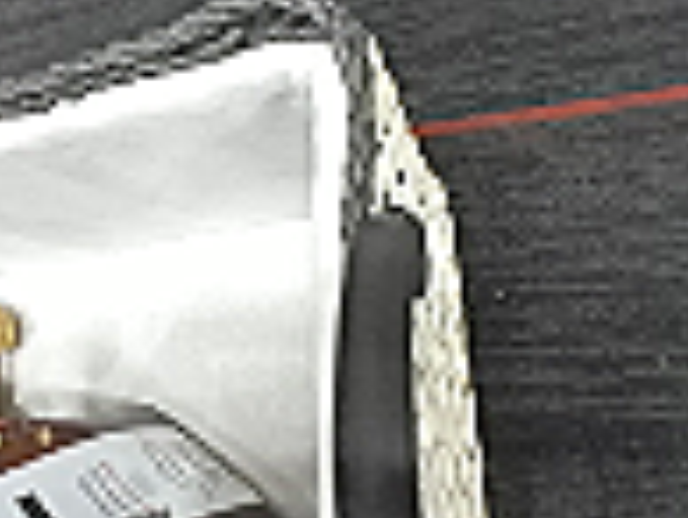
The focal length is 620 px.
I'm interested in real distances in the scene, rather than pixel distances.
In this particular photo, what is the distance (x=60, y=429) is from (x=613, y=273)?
10.42 inches

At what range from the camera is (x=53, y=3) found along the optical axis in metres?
0.485

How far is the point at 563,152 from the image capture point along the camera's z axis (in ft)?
1.072

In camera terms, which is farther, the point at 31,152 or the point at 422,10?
the point at 422,10

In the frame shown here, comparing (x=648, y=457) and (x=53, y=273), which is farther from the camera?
(x=53, y=273)

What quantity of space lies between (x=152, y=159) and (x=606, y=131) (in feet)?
0.728

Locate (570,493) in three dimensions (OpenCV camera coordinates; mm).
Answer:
(99, 103, 288)

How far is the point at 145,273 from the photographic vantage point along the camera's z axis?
365 millimetres

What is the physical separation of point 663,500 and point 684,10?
23.3 cm

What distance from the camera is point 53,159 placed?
249 mm

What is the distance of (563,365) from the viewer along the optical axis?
11.88 inches

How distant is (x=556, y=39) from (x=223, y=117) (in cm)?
20.7

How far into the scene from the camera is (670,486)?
278 millimetres

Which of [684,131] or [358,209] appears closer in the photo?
[358,209]

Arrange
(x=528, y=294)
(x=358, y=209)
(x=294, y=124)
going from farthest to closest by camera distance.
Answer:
1. (x=528, y=294)
2. (x=294, y=124)
3. (x=358, y=209)

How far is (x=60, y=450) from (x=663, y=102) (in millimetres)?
324

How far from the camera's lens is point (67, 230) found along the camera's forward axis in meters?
0.328

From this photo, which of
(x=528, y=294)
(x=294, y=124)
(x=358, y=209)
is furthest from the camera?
(x=528, y=294)

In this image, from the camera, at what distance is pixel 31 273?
388 mm

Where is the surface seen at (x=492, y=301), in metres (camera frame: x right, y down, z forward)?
(0.073, 0.021, 0.320)

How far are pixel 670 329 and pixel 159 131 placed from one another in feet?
0.778

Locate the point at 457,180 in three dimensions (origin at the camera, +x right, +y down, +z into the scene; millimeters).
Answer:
(60, -42, 341)

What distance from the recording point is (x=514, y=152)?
33.5 cm
